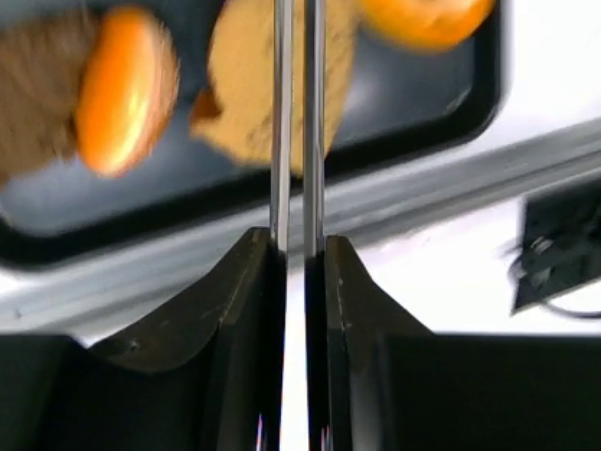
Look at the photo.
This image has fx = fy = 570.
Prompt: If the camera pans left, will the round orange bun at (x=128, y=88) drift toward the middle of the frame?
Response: yes

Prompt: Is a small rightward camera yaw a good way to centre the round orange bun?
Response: no

